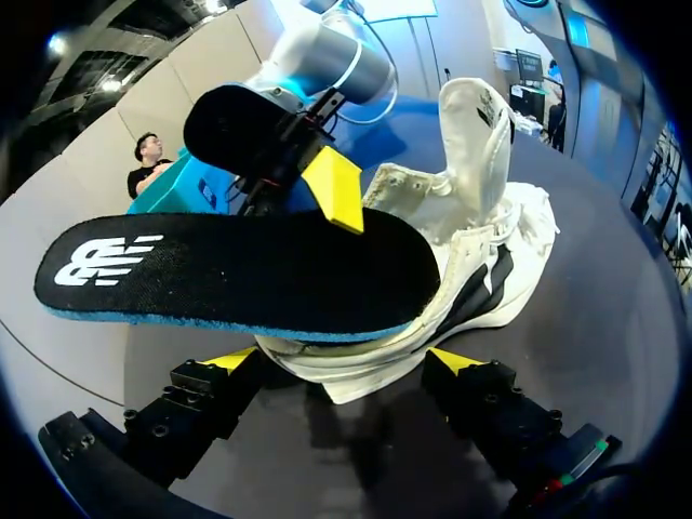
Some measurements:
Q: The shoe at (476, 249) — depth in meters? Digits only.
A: 0.103
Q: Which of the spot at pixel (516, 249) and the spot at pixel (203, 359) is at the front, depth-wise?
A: spot at pixel (516, 249)
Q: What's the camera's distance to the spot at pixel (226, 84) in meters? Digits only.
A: 0.106
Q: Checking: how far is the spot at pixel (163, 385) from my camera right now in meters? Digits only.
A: 0.215
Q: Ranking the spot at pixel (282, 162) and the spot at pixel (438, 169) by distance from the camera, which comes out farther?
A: spot at pixel (438, 169)
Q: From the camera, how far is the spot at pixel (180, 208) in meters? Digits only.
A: 0.247
